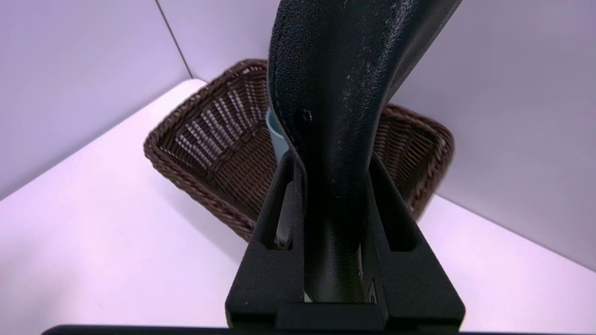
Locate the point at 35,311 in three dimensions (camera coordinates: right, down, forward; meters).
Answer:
(-0.295, 0.158, 0.334)

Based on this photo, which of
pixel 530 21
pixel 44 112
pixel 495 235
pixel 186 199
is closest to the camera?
pixel 530 21

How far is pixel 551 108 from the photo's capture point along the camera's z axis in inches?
8.91

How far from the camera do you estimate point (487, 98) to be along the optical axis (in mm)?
253

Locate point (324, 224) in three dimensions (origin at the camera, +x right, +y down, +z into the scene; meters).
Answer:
(0.007, 0.017, 0.094)

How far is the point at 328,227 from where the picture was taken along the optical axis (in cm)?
9.4

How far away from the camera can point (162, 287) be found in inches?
13.17

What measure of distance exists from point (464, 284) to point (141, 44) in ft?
1.93

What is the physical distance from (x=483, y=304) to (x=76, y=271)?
45.1 centimetres

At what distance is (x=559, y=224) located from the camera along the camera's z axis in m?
0.28

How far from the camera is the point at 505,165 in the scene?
0.28 metres

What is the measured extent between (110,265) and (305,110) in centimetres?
38.0

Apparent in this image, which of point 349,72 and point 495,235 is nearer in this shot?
point 349,72

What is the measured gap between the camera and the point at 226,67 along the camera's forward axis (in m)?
0.51

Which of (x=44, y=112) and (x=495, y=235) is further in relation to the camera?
(x=44, y=112)

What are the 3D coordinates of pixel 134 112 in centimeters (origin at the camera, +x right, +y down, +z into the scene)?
(-31.0, -10.7, 56.1)

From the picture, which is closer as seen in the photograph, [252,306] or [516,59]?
[252,306]

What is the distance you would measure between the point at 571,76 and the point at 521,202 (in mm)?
134

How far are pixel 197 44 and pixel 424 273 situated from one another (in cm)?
55.3

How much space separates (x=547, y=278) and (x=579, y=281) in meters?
0.03

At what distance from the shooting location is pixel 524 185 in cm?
28.1

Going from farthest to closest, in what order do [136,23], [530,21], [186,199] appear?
[136,23] → [186,199] → [530,21]

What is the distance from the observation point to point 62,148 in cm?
49.6
